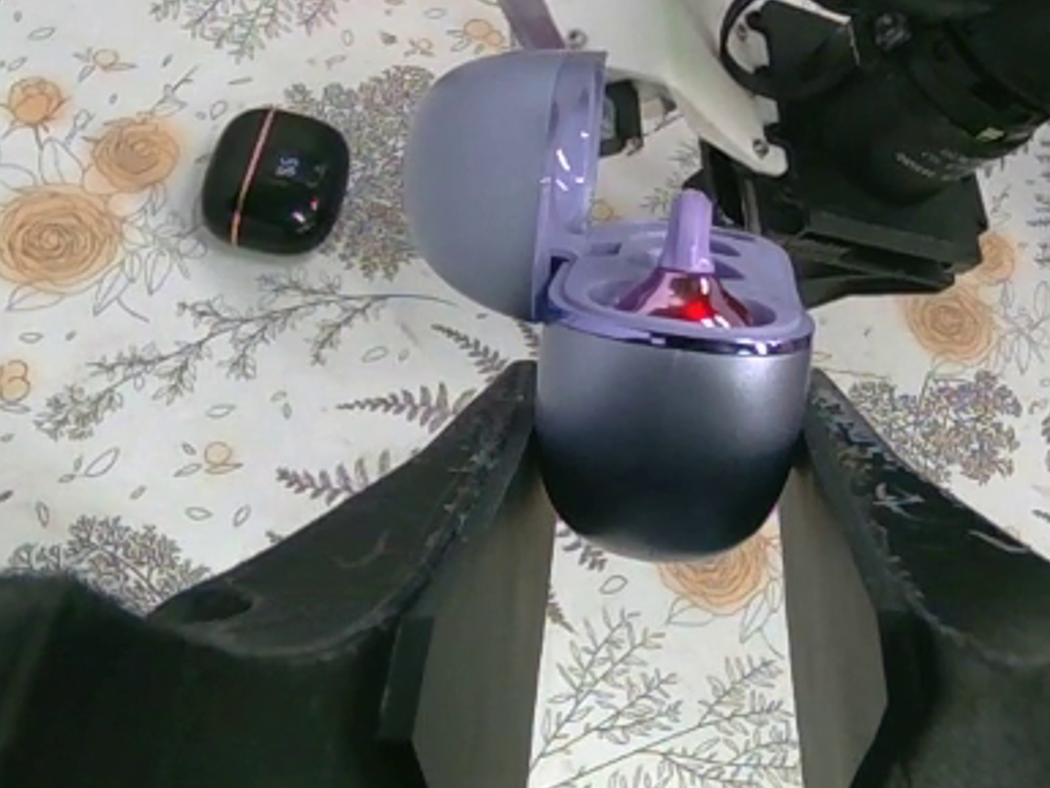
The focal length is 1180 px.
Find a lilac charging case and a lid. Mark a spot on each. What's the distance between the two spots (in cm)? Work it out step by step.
Lilac charging case: at (672, 396), depth ≈ 10.8 cm
Lid: at (511, 110), depth ≈ 10.9 cm
Gap across the image ≈ 3.0 cm
Depth gap = 10.9 - 10.8 = 0.1 cm
Total distance = sqrt(gap across the image^2 + depth gap^2) = sqrt(3.0^2 + 0.1^2) = 3.0 cm
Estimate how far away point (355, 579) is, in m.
0.079
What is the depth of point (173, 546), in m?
0.341
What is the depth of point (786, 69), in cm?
34.1
